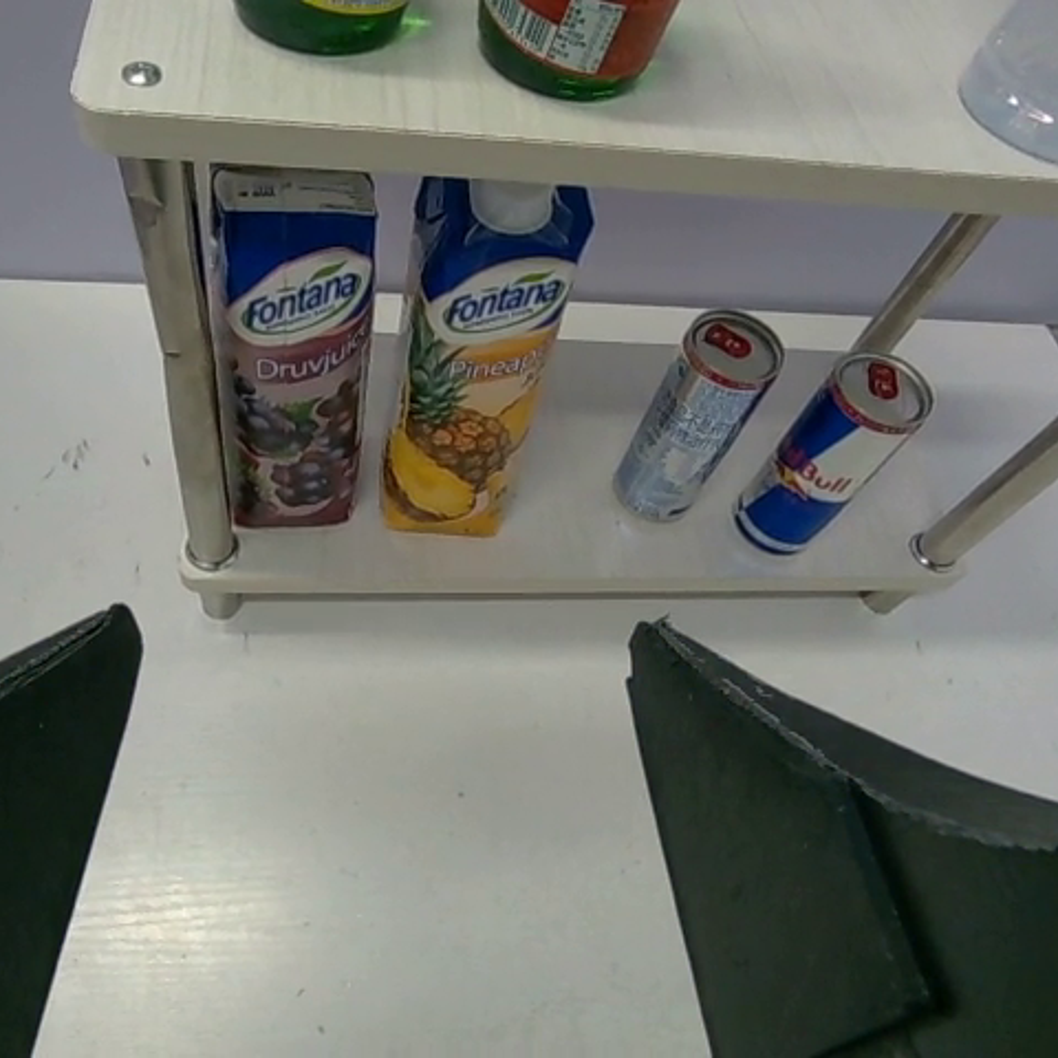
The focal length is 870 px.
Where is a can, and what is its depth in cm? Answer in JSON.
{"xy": [724, 369], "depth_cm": 44.1}
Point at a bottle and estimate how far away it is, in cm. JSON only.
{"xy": [1043, 87], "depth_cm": 28.9}
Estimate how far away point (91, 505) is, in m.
0.58
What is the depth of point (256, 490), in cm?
46.9
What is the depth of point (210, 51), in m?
0.27
